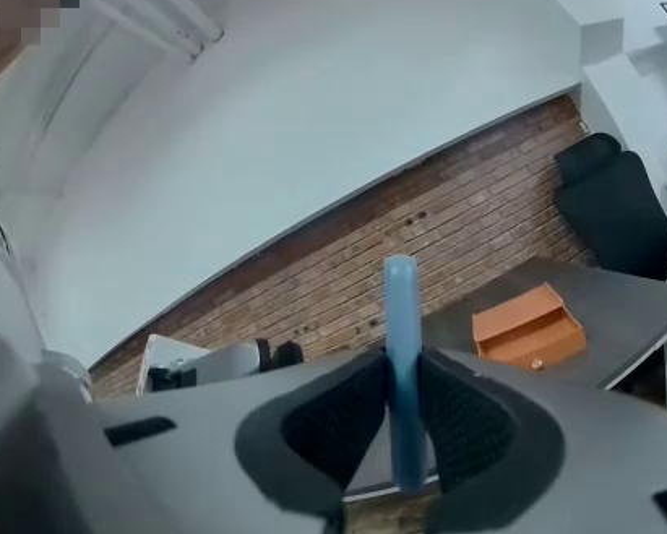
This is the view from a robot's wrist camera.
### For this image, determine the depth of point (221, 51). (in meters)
1.135

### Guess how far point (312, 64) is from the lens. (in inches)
38.3

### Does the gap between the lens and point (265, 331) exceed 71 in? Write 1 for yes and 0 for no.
0

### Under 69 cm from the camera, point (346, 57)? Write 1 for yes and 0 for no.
0

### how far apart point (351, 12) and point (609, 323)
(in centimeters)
165.2

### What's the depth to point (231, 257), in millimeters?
1215

